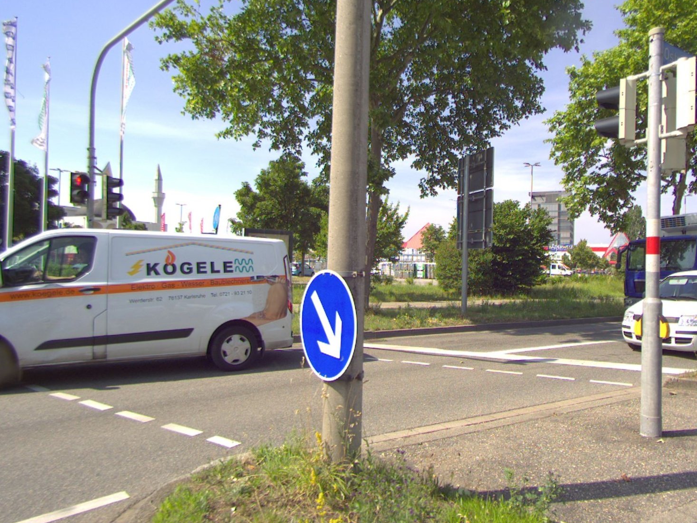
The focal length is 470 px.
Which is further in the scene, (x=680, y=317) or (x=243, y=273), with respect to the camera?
(x=680, y=317)

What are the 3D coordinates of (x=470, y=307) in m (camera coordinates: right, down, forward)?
(3.82, 1.39, 14.41)

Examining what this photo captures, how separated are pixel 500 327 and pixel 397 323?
2.62 m

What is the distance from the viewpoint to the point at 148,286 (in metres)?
6.46

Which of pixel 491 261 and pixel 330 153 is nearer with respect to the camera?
pixel 330 153

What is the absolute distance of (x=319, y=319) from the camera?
10.7 metres

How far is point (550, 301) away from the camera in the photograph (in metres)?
15.2

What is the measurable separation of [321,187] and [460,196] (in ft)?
46.3

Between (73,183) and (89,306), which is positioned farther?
(73,183)

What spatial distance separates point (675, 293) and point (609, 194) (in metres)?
15.6

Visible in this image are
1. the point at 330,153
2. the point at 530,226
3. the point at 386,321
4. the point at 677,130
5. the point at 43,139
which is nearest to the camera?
the point at 677,130

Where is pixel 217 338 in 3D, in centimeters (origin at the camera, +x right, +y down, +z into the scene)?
(-187, 106, 690)

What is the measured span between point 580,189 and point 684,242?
286 inches

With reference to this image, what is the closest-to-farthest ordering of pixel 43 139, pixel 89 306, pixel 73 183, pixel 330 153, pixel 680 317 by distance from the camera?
pixel 89 306, pixel 680 317, pixel 73 183, pixel 330 153, pixel 43 139

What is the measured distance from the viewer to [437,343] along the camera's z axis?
8630 mm

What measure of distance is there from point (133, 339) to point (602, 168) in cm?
2214

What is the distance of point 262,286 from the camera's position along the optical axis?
282 inches

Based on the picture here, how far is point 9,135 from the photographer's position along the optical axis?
2279 cm

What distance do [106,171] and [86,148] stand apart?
0.52 m

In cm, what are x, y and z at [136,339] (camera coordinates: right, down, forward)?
(-276, 99, 639)

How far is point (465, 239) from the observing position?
48.6 feet

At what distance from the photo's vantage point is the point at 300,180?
26684 mm

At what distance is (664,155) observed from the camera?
4.04m
